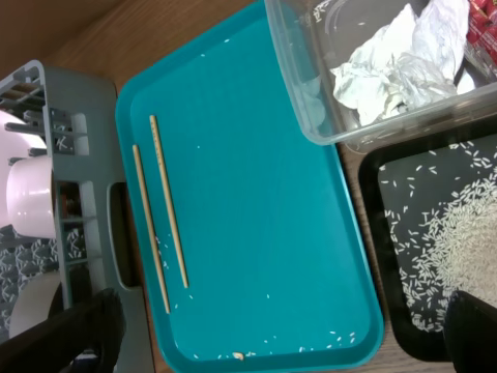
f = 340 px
Compared with the fingertips, the chopstick near (153, 118) sits off to the side by 18.3 cm left.
The chopstick near (153, 118) has a depth from the camera of 46.9 cm.
